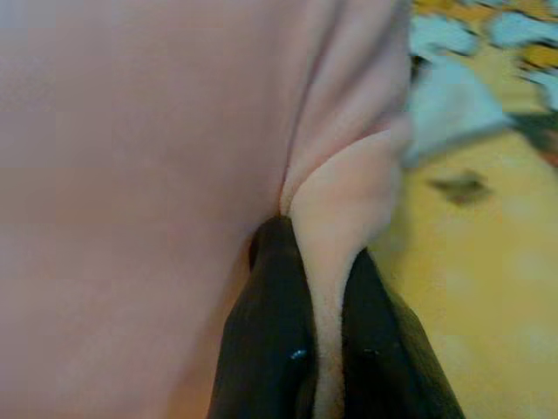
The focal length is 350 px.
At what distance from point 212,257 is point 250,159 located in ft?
0.084

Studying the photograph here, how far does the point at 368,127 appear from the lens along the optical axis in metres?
0.098

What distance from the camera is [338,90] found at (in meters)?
0.094

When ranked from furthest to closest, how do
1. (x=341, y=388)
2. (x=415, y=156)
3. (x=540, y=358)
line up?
1. (x=415, y=156)
2. (x=540, y=358)
3. (x=341, y=388)

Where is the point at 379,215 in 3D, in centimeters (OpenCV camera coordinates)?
(2.5, 0.2, 8.9)

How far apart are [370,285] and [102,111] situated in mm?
62

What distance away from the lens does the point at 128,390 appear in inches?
3.16

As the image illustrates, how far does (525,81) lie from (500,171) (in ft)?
0.847

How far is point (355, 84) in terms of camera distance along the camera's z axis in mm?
96

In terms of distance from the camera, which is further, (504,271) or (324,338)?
(504,271)

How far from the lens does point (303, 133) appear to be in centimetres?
9.2

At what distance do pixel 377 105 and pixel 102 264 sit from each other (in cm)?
8.1

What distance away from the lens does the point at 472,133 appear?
19.0 centimetres

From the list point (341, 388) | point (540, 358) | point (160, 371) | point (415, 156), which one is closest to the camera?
point (341, 388)

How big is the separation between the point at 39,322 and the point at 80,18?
0.061 metres

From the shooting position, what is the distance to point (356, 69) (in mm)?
96

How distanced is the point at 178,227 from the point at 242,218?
0.016 m

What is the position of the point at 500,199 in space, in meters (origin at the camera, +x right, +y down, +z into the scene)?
(0.102, -0.003, 0.162)

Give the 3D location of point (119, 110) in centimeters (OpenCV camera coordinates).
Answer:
(-3.2, -1.9, 7.1)

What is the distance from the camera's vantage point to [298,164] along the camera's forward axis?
3.61 inches

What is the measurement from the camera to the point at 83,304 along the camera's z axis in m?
0.078

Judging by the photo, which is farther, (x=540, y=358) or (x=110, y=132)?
(x=540, y=358)

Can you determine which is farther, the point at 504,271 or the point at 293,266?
the point at 504,271
